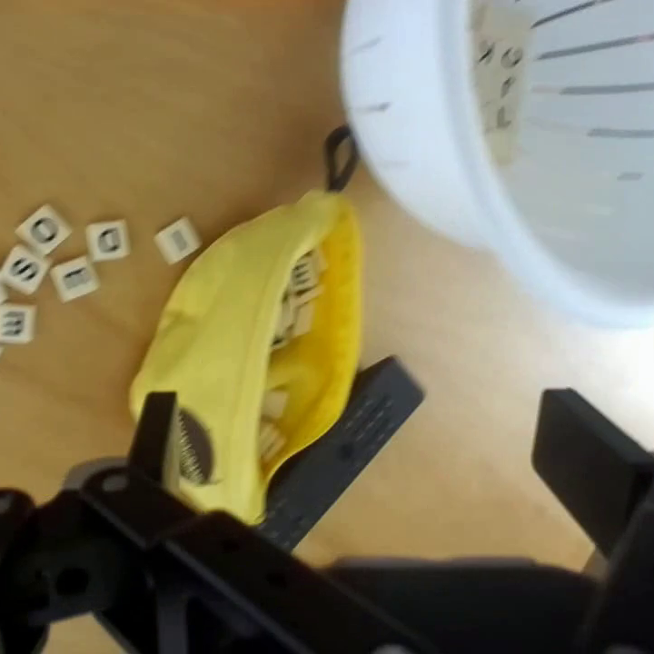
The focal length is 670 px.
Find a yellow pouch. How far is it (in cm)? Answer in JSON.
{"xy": [213, 344], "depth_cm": 34.4}
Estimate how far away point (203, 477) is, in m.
0.360
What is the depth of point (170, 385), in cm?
34.5
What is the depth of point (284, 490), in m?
0.400
